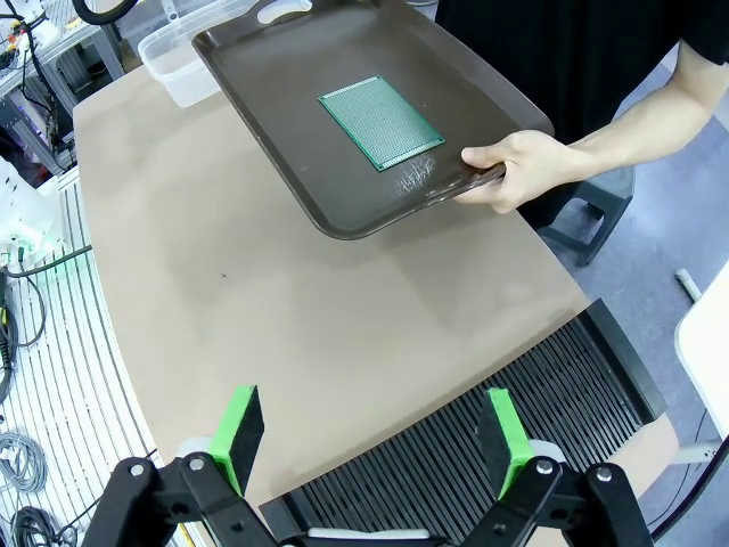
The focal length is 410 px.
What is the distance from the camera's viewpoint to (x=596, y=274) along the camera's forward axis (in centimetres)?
144.5

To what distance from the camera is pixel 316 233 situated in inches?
22.34

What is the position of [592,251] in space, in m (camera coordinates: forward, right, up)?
(1.352, 0.839, 0.121)

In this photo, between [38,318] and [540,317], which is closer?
[540,317]

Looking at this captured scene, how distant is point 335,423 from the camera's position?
1.533ft

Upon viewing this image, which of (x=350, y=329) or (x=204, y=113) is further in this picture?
(x=204, y=113)

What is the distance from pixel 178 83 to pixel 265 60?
0.249m

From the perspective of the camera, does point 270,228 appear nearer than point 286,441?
No

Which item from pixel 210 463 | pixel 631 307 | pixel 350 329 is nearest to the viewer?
pixel 210 463

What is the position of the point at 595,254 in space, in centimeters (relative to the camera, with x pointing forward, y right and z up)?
(138.5, 87.0, 11.1)

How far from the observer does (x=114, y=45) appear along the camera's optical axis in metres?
1.574

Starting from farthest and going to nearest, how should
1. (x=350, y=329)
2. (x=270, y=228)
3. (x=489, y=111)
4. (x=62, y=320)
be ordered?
1. (x=62, y=320)
2. (x=270, y=228)
3. (x=350, y=329)
4. (x=489, y=111)

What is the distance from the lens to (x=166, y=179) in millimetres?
613

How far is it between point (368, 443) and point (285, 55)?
1.629 ft

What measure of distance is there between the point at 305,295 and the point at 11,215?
0.685 m

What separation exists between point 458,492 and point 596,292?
50.90 inches

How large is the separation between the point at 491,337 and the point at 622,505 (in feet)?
1.455

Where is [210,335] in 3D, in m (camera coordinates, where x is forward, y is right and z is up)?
(0.510, -0.203, -0.068)

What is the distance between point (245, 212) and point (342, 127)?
0.757ft

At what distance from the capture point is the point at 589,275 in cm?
144.4

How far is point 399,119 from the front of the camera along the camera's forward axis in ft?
1.408

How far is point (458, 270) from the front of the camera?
542mm

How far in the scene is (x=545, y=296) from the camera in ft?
1.725
